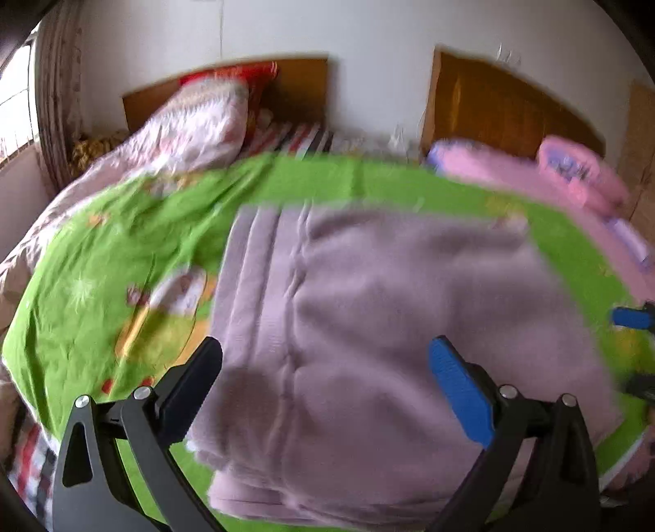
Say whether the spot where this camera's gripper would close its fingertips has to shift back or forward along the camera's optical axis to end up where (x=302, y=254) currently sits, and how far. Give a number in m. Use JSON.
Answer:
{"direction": "forward", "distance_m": 0.027}

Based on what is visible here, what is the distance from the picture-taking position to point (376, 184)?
1.280ft

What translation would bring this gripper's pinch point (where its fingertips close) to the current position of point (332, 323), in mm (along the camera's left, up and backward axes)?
(-3, 8, 3)

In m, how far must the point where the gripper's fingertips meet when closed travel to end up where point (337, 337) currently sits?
0.010

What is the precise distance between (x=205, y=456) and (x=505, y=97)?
181.3 cm

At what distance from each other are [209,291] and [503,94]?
1.732 metres

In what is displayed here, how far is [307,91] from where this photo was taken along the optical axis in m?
1.206

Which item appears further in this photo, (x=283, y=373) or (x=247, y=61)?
(x=247, y=61)

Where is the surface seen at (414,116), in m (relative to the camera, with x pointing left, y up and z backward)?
(-0.541, 0.935, -1.283)

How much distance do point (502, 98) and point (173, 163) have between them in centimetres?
173.0

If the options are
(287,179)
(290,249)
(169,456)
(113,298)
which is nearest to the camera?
(169,456)

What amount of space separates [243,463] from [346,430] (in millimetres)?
51

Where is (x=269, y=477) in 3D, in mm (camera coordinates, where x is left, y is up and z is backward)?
(26, -94, -84)

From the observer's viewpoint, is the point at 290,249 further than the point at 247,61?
No

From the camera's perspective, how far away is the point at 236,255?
164mm

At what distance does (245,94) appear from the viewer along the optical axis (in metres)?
0.943

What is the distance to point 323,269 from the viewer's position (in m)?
0.150

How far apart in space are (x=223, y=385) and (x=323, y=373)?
5.0 centimetres

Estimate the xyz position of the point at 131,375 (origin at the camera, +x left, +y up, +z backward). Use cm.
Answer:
(15.6, -8.4, -14.5)

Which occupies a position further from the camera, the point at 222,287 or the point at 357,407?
the point at 222,287

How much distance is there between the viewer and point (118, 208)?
0.289 m

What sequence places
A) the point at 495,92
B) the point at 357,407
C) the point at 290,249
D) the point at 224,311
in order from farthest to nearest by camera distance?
the point at 495,92 → the point at 290,249 → the point at 224,311 → the point at 357,407

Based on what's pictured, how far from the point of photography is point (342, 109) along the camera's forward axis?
130.1 centimetres

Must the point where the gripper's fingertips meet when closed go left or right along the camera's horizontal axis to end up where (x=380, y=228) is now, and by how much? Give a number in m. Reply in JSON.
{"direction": "right", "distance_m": 0.040}

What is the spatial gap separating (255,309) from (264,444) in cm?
7.2

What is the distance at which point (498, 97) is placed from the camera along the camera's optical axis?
969mm

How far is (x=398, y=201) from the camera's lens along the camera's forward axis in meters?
0.357
